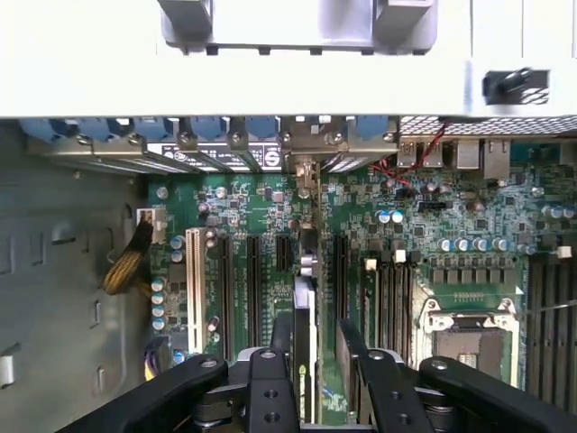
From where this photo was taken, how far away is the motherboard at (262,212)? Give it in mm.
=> 253 mm, roughly.
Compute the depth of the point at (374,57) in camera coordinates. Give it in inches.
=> Looks like 3.9 in.
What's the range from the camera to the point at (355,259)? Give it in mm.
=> The camera is 256 mm from the point at (355,259).
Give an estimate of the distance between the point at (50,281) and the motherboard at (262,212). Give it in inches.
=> 5.3 in or so.
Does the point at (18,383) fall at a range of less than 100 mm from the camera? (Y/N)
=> N
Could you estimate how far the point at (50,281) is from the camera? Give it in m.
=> 0.158 m from the camera.
